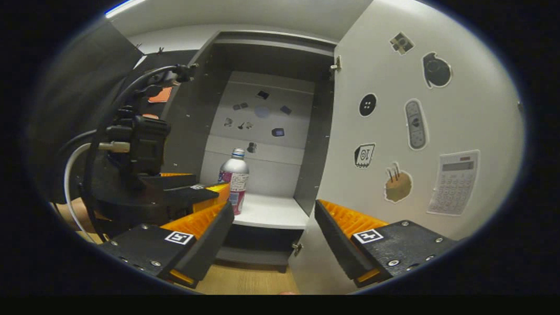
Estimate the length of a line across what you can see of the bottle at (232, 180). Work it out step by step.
True size ~ 6.0 cm
Edge pixels: (218, 177), (246, 183)
Size in the image = sqrt((246 - 218)**2 + (183 - 177)**2) = 29 px
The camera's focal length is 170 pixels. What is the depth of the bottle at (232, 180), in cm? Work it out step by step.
Distance = focal length * true size / size in the image = 170 * 6.0 / 29 = 35.2 cm
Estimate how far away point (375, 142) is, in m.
0.183
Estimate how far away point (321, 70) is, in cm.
53.4
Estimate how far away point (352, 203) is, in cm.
19.8
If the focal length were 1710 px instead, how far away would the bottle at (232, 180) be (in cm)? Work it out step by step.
Distance = focal length * true size / size in the image = 1710 * 6.0 / 29 = 353.8 cm
